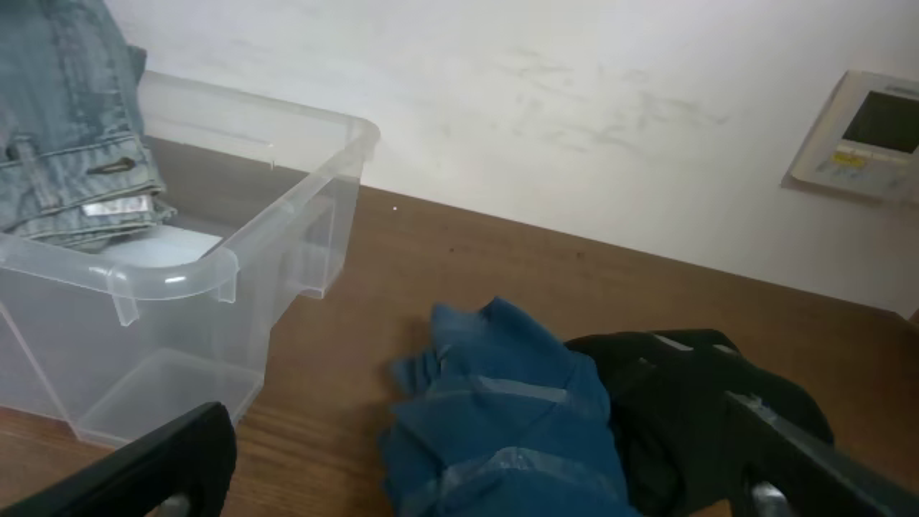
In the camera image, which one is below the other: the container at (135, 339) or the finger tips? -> The finger tips.
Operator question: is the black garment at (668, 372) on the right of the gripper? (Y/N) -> Y.
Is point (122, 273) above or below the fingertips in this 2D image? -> Above.
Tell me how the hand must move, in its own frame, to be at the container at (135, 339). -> Left: 13.8 centimetres / down: 4.4 centimetres / forward: 9.3 centimetres.
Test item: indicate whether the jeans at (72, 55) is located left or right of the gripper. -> Left.
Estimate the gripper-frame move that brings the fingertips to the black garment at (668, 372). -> Right: 14.3 centimetres / down: 13.0 centimetres / forward: 18.2 centimetres.
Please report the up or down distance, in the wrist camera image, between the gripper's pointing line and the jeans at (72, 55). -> Up: 6.5 centimetres.
